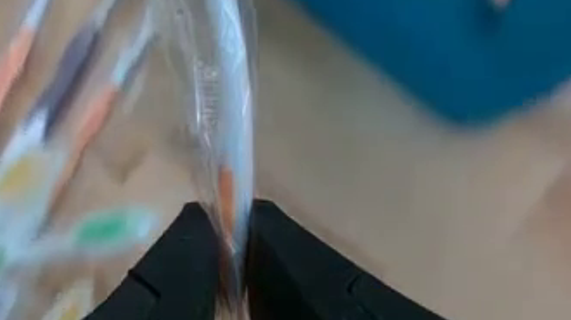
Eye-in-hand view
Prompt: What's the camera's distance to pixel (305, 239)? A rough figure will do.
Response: ~9 centimeters

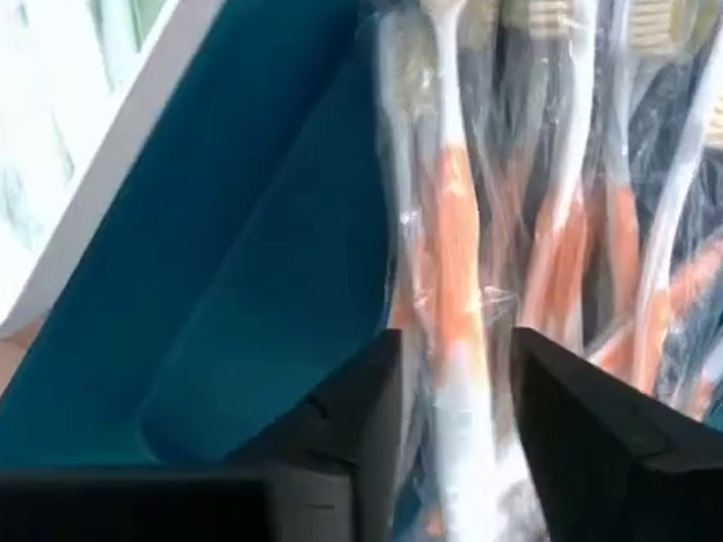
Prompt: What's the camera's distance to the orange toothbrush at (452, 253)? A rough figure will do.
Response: ~12 centimeters

